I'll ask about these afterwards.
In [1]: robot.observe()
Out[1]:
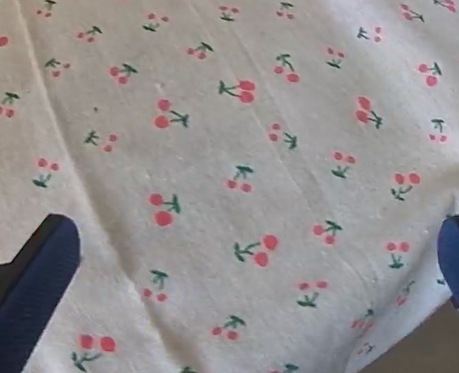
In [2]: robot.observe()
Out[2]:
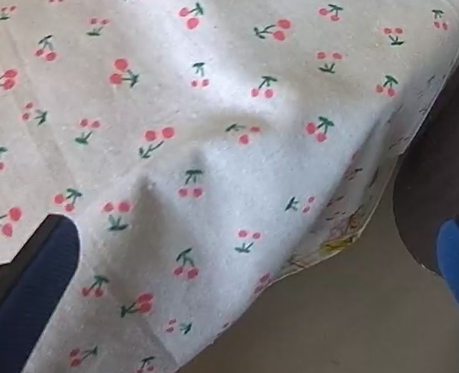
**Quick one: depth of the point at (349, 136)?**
17.8 cm

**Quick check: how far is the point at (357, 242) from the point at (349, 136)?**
33.6 cm

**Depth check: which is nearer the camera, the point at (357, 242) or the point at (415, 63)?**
the point at (415, 63)

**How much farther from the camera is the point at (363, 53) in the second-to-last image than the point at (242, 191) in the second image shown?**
3.8 cm

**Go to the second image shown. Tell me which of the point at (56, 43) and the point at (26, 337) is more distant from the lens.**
the point at (56, 43)

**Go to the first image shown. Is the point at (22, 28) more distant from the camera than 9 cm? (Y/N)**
Y

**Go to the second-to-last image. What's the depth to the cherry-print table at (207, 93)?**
19.5 cm

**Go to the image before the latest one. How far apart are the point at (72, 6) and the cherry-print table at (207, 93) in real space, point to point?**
8.8 cm

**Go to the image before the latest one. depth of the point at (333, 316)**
15.8 cm

